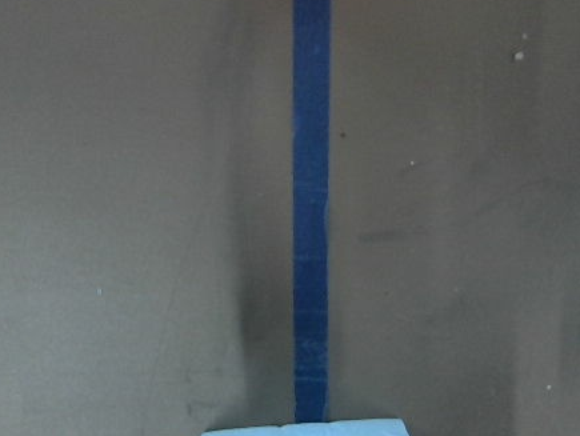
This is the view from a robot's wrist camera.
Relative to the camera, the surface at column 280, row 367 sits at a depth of 18 cm.
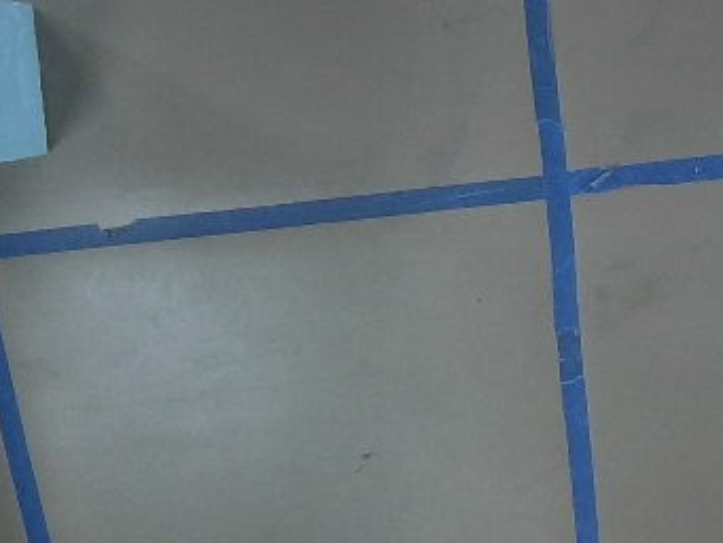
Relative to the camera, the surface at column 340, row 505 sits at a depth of 44 cm.
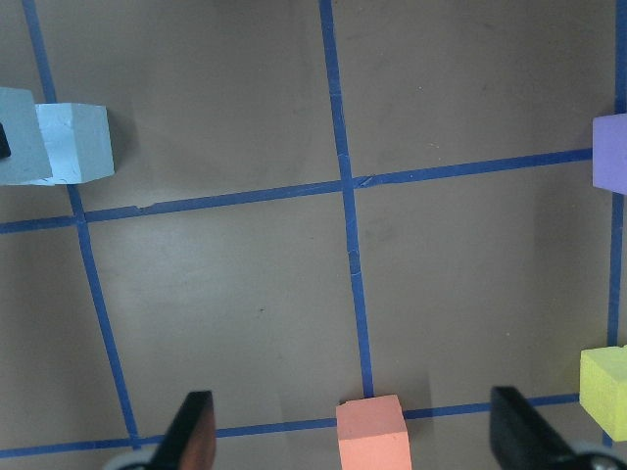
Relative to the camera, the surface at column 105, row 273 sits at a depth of 43 cm.
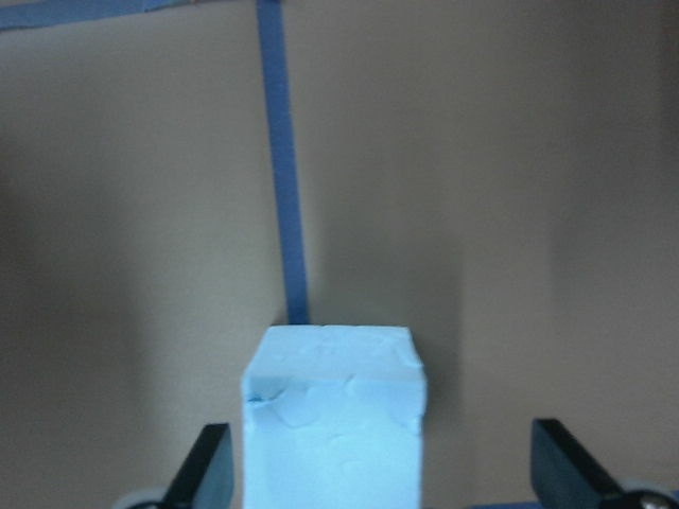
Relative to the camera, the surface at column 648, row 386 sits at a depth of 21 cm.
